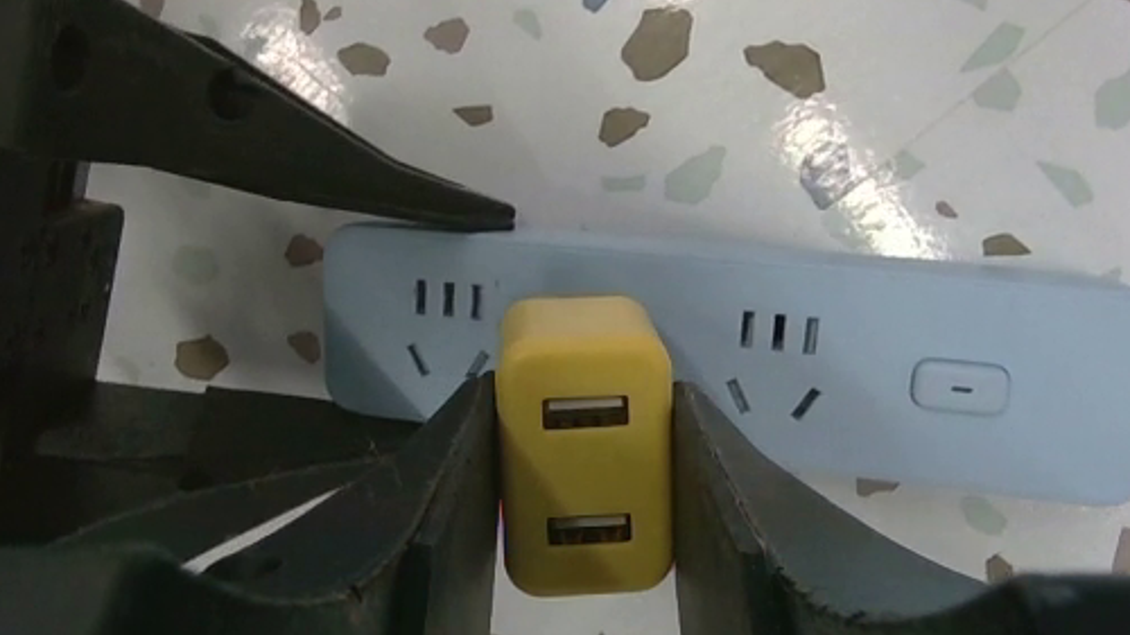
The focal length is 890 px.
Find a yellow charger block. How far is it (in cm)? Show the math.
Pixel: (584, 373)
Edge pixels: (502, 446), (670, 446)
Span in the image = 670 - 502 = 168 px
Physical span ~ 2.4 cm
Distance from the camera = focal length * physical span / span in the image = 890 * 2.4 / 168 = 12.7 cm
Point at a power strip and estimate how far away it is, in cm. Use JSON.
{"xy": [864, 367], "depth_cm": 17.9}
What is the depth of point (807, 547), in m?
0.079
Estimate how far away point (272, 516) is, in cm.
16.3
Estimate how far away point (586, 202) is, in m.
0.215
